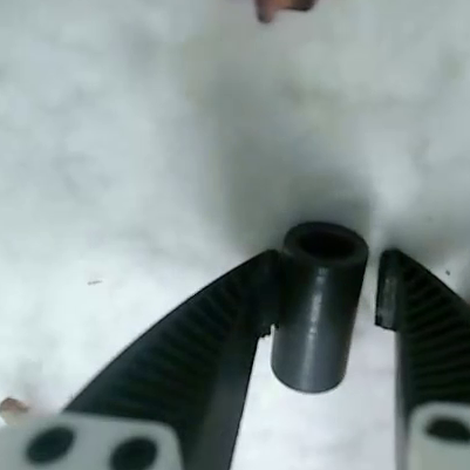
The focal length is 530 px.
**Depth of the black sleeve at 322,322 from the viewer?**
Approximately 11.5 cm.

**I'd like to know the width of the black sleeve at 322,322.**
I'd estimate 1.7 cm.

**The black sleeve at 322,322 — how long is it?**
It's 4.1 cm long.

